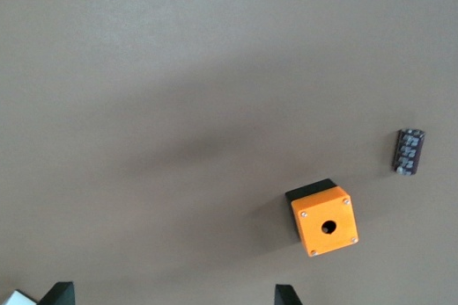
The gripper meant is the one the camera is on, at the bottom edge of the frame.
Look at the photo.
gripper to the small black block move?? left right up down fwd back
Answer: Right by 0.306 meters, then up by 0.048 meters, then forward by 0.317 meters.
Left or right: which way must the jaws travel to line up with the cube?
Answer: Right.
